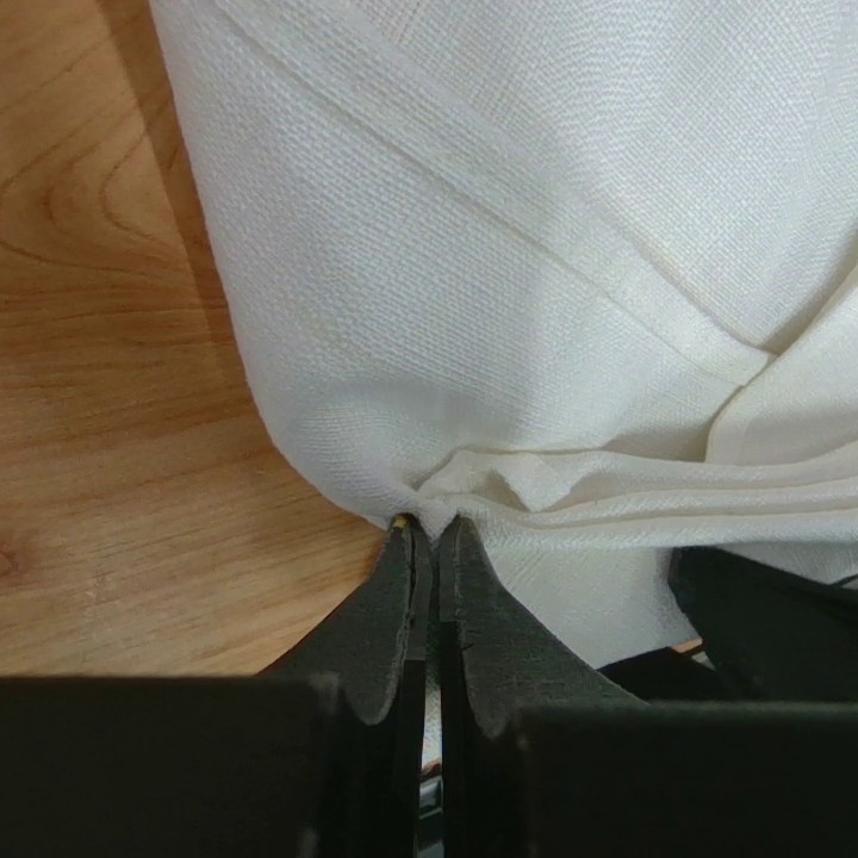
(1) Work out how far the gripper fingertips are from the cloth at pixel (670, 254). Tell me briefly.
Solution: The gap from the gripper tips to the cloth at pixel (670, 254) is around 2.7 inches.
